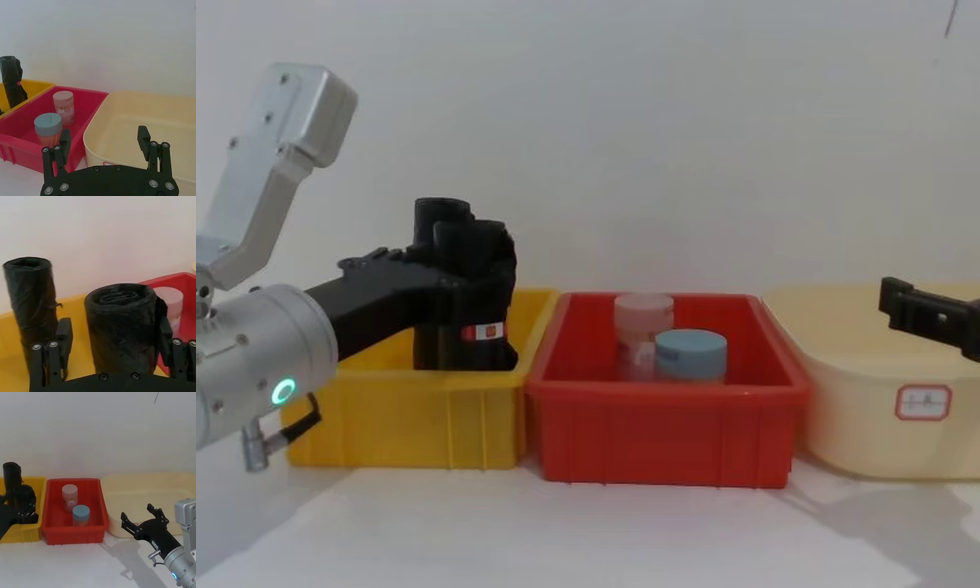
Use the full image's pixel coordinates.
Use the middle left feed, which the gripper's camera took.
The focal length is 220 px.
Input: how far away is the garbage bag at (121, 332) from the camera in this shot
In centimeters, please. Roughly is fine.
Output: 15 centimeters
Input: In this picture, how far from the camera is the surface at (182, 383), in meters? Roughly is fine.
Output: 0.11 meters
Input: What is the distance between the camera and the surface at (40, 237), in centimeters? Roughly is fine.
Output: 36 centimeters
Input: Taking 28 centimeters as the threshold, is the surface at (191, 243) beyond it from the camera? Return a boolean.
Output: true
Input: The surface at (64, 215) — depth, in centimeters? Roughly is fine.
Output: 36 centimeters
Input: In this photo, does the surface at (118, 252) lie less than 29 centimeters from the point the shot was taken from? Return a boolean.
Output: false
